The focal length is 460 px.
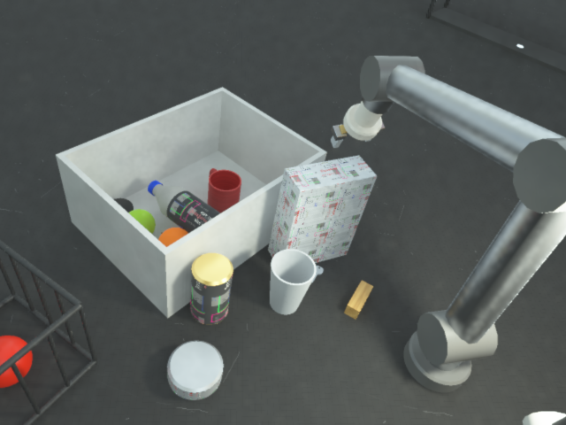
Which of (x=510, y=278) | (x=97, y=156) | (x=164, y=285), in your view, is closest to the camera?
(x=510, y=278)

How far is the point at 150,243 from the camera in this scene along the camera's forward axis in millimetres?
684

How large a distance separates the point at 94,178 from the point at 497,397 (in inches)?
32.19

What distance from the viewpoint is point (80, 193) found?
2.585 feet

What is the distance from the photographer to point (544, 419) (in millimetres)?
554

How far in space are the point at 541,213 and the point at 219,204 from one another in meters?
0.579

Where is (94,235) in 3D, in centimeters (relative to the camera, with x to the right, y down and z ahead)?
(-35.4, 4.2, 84.4)

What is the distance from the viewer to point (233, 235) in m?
0.799

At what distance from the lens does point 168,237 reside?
829 millimetres

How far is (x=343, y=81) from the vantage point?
4.908 ft

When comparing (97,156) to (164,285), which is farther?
(97,156)

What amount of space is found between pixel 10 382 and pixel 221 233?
1.223ft

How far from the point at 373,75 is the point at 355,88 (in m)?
0.669

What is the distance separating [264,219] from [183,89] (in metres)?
0.633

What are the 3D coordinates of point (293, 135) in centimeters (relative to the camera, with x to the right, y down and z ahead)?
(2.0, -15.6, 93.7)

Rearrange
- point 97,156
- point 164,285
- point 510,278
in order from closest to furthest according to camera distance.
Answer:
1. point 510,278
2. point 164,285
3. point 97,156

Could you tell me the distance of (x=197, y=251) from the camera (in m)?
0.736

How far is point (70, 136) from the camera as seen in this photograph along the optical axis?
1088 millimetres

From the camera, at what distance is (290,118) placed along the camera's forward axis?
1292mm

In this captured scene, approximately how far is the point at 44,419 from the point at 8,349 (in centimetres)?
11.2

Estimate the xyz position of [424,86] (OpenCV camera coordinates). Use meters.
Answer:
(0.222, -0.198, 0.728)

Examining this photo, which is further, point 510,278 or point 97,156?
point 97,156
